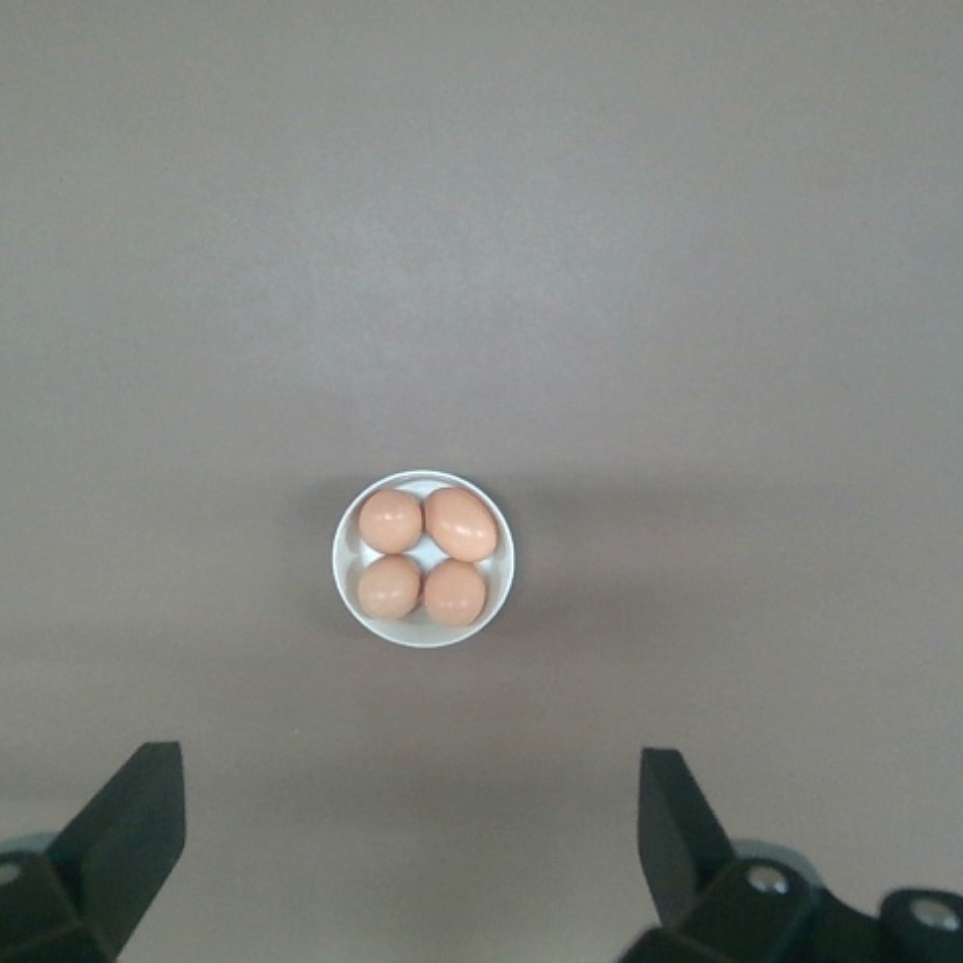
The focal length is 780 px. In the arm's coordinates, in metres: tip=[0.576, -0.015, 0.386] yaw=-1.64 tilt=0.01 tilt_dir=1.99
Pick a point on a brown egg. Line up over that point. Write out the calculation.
Brown egg: pixel (458, 520)
Going straight down, the gripper lands at: (454, 510)
Gap right in the picture ≈ 0.002 m
Gap up in the picture ≈ -0.006 m
Picture right, in the arm's axes = (cos(yaw), sin(yaw)) = (cos(-1.64), sin(-1.64)) = (-0.069, -0.998)
Picture up, in the arm's axes = (-sin(yaw), cos(yaw)) = (0.998, -0.069)
Move = gap right × picture right + gap up × picture up = 0.002 × (-0.069, -0.998) + (-0.006) × (0.998, -0.069) = (-0.006, -0.002) m
Target = tip + move = (0.576, -0.015) + (-0.006, -0.002) = (0.570, -0.017) m
Distance to move = √((-0.006)² + (-0.002)²) = 0.006 m
Lined up before the move (within 0.02 m)? 0.006 < 0.02, so yes
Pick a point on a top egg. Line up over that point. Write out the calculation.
Top egg: pixel (392, 512)
Going straight down, the gripper lands at: (454, 510)
Gap right in the picture ≈ -0.040 m
Gap up in the picture ≈ 0.001 m
Picture right, in the arm's axes = (cos(yaw), sin(yaw)) = (cos(-1.64), sin(-1.64)) = (-0.069, -0.998)
Picture up, in the arm's axes = (-sin(yaw), cos(yaw)) = (0.998, -0.069)
Move = gap right × picture right + gap up × picture up = -0.040 × (-0.069, -0.998) + 0.001 × (0.998, -0.069) = (0.004, 0.040) m
Target = tip + move = (0.576, -0.015) + (0.004, 0.040) = (0.580, 0.025) m
Distance to move = √(0.004² + 0.040²) = 0.040 m
Lined up before the move (within 0.02 m)? 0.040 ≥ 0.02, so no
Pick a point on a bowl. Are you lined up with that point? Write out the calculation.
Bowl: pixel (414, 630)
Going straight down, the gripper lands at: (454, 510)
Gap right in the picture ≈ -0.028 m
Gap up in the picture ≈ -0.081 m
Picture right, in the arm's axes = (cos(yaw), sin(yaw)) = (cos(-1.64), sin(-1.64)) = (-0.069, -0.998)
Picture up, in the arm's axes = (-sin(yaw), cos(yaw)) = (0.998, -0.069)
Move = gap right × picture right + gap up × picture up = -0.028 × (-0.069, -0.998) + (-0.081) × (0.998, -0.069) = (-0.079, 0.034) m
Target = tip + move = (0.576, -0.015) + (-0.079, 0.034) = (0.497, 0.019) m
Distance to move = √((-0.079)² + 0.034²) = 0.086 m
Lined up (within 0.02 m)? 0.086 ≥ 0.02, so no
